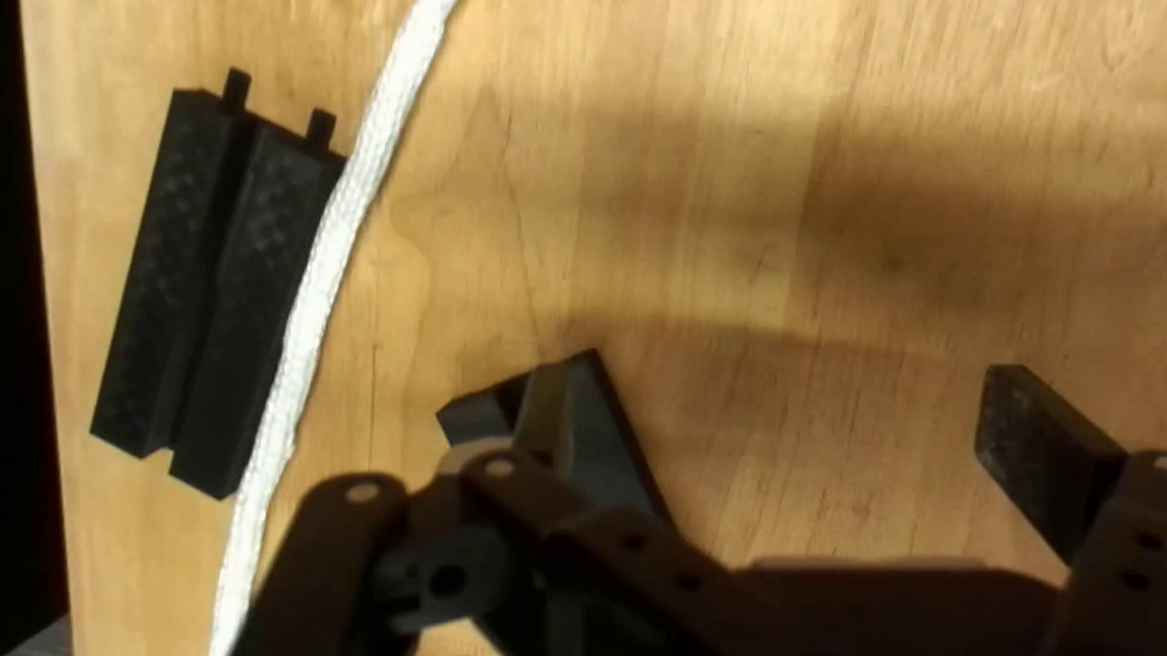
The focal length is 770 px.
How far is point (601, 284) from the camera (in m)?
0.28
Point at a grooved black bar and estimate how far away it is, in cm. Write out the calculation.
Location: (294, 169)
Edge pixels: (216, 288), (289, 310)
Apparent size = √((289 − 216)² + (310 − 288)²) = 76 px
Real size ≈ 3.0 cm
Distance = focal length × real size / apparent size = 770 × 3.0 / 76 = 30.4 cm
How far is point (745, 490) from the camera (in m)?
0.28
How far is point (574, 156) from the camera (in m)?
0.27
